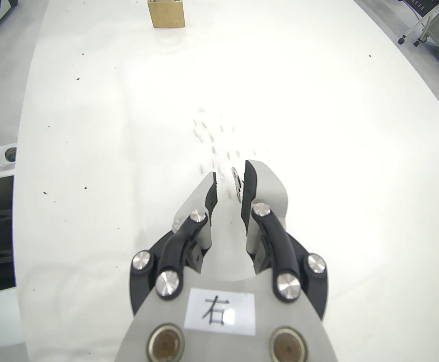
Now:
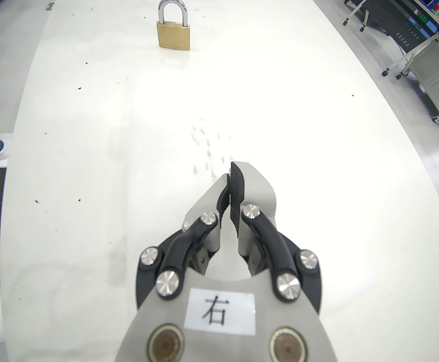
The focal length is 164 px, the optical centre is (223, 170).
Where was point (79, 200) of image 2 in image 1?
[85, 188]
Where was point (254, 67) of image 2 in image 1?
[257, 35]
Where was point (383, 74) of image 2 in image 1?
[399, 42]
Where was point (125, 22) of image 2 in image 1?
[117, 9]
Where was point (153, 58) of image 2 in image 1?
[148, 39]
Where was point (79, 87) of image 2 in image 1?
[77, 78]
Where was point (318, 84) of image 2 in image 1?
[330, 47]
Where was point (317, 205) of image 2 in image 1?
[338, 178]
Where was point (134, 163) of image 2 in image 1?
[137, 147]
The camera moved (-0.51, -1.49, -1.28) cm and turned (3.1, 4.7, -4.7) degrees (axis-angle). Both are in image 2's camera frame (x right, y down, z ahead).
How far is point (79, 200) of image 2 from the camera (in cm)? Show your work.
Match in image 1: (85, 188)
Lens distortion: too large to triangulate
Depth by eye ~ 14.8 cm
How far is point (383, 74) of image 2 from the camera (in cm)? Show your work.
Match in image 1: (399, 42)
Lens distortion: too large to triangulate
Depth by eye ~ 195.5 cm
